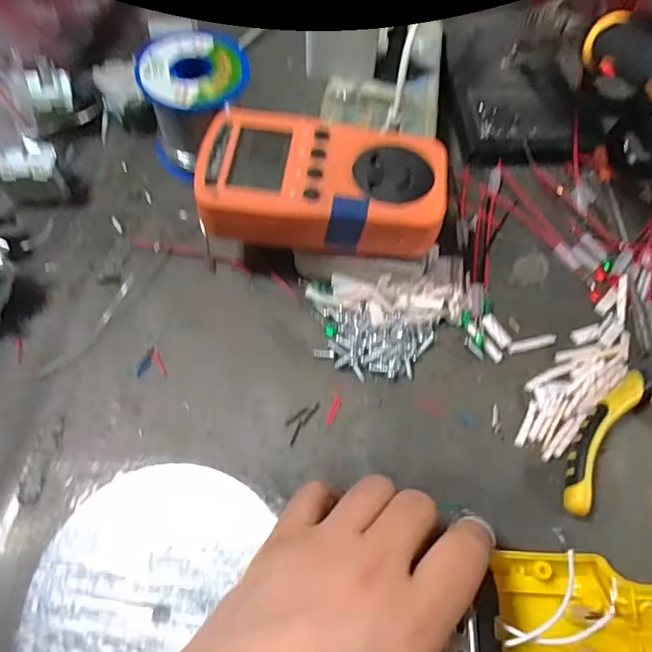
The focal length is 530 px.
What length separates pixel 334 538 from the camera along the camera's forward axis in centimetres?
19.4

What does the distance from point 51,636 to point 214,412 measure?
11.7cm

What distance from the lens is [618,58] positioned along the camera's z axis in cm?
25.0

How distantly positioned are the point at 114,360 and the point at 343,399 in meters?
0.13

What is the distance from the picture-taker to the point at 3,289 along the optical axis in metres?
0.29

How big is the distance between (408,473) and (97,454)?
156 mm

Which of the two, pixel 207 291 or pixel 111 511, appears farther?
pixel 207 291

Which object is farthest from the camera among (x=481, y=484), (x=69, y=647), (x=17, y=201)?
(x=17, y=201)

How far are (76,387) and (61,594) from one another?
0.339ft

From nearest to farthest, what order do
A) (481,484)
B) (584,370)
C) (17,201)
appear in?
(481,484) < (584,370) < (17,201)

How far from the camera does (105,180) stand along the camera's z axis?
351 millimetres

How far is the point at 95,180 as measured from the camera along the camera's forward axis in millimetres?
350

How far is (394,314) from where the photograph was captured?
30.2 centimetres

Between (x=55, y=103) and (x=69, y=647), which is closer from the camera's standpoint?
(x=69, y=647)

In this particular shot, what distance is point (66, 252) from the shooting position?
324 millimetres

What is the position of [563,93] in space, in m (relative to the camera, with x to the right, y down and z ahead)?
(0.171, -0.167, 0.385)

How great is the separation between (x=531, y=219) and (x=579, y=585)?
0.22 metres

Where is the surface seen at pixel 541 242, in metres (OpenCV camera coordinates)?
(0.138, -0.053, 0.341)

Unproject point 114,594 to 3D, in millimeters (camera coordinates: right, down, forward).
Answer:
(-87, 110, 220)

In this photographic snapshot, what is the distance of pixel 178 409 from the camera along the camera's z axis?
0.28 m

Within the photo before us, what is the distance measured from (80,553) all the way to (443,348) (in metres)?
0.21

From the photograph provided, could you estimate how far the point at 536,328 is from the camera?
313 millimetres

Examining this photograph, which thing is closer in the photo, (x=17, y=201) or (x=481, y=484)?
(x=481, y=484)
